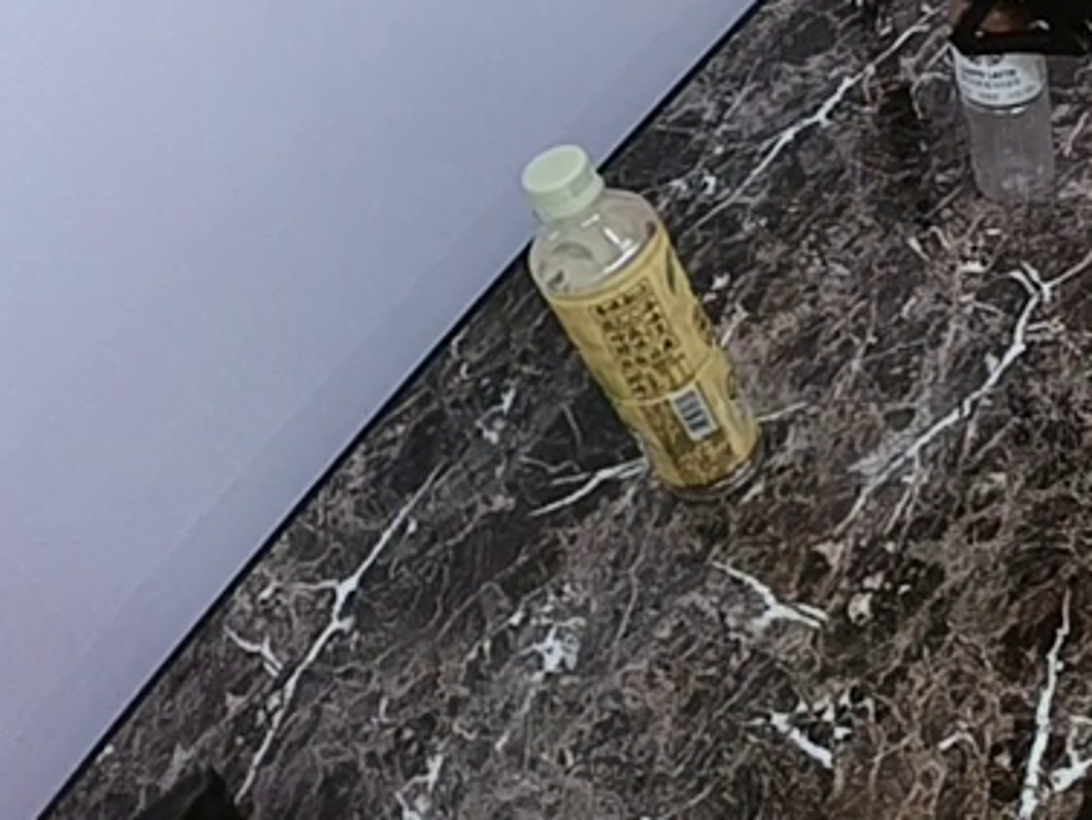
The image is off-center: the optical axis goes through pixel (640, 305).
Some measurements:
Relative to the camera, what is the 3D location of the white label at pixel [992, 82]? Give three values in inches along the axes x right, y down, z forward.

(7.8, -5.0, 21.0)

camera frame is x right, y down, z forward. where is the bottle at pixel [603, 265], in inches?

(-0.6, -0.7, 16.6)

